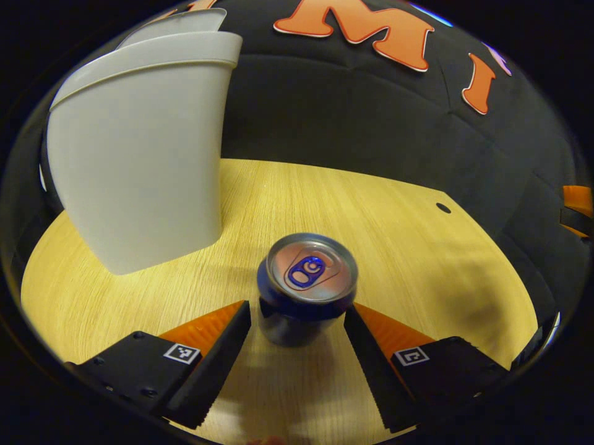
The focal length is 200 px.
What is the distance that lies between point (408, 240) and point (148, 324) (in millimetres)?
446

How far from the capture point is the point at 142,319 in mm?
152

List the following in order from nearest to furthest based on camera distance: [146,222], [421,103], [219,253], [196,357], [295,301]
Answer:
[196,357] → [295,301] → [146,222] → [219,253] → [421,103]

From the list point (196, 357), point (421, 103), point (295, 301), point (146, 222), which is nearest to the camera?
point (196, 357)

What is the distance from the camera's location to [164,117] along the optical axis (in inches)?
4.91

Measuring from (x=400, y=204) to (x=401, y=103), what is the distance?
0.965 feet

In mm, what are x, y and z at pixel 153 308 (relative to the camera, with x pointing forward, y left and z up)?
(171, 173, -116)

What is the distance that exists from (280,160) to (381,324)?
1.581 feet

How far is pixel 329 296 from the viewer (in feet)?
0.342

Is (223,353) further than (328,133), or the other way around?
(328,133)

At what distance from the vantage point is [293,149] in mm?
472

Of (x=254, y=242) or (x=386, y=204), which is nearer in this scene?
(x=254, y=242)

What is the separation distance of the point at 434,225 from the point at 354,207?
22.2 cm

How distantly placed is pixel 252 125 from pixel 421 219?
0.476 meters

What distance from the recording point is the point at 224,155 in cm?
47.1

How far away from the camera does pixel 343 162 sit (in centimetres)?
50.5

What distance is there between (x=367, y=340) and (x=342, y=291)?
0.041 m

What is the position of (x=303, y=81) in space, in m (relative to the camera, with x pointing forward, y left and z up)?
(0.319, -0.014, 0.339)

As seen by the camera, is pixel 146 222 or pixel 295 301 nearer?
pixel 295 301

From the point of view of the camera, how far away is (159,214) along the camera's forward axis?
0.610ft

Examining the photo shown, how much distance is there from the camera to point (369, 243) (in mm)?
322

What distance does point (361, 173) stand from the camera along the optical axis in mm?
531

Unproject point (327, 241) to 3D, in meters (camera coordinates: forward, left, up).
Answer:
(0.131, -0.021, -0.014)
